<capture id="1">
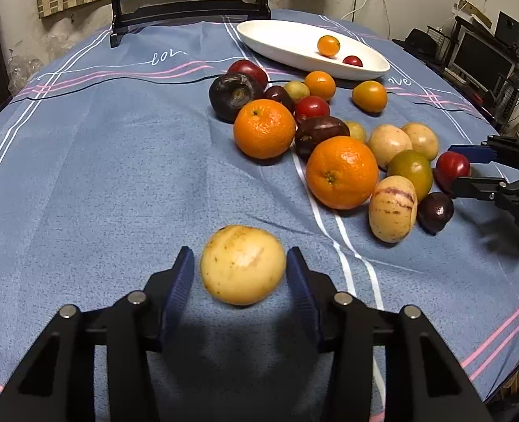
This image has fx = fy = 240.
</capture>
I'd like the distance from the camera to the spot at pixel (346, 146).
Roughly 5.2 inches

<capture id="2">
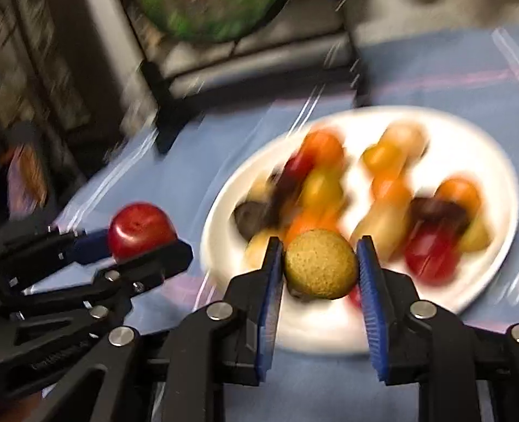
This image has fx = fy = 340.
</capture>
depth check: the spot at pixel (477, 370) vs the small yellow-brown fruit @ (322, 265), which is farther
The small yellow-brown fruit @ (322, 265)

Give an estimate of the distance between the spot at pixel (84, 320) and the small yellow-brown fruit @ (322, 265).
Roughly 3.4 inches

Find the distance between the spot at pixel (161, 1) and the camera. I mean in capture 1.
Roughly 28.6 inches

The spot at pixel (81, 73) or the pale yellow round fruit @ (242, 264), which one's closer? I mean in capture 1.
The pale yellow round fruit @ (242, 264)

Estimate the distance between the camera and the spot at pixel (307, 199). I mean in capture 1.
Roughly 6.1 inches

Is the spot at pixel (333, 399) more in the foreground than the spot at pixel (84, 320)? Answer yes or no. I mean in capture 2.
No

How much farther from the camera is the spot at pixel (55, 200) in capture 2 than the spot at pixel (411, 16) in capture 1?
35.0 inches

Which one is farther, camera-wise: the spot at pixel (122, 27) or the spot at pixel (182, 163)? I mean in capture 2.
The spot at pixel (122, 27)

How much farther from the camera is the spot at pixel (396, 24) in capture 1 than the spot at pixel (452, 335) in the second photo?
35.0 inches

